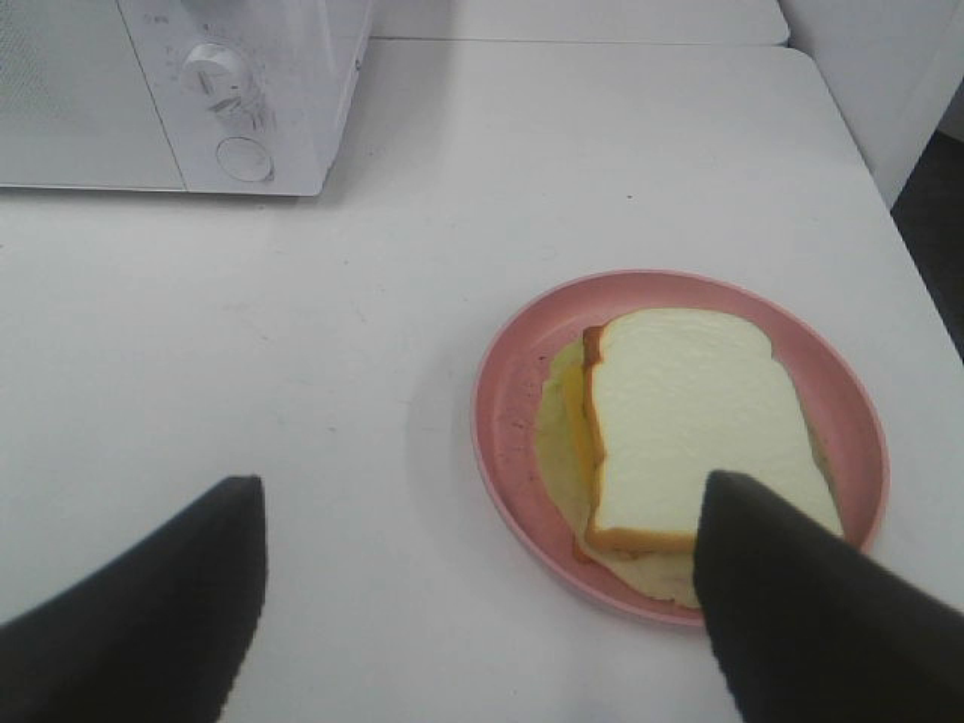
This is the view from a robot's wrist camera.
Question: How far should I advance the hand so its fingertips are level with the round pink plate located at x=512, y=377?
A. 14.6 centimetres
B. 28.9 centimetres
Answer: B.

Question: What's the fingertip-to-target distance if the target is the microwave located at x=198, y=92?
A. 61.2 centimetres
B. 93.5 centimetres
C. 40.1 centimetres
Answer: C.

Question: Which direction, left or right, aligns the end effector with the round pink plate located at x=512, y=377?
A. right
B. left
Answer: A.

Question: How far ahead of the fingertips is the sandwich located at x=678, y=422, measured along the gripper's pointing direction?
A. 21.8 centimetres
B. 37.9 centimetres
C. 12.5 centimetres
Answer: A.

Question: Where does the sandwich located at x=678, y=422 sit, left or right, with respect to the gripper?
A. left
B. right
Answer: B.

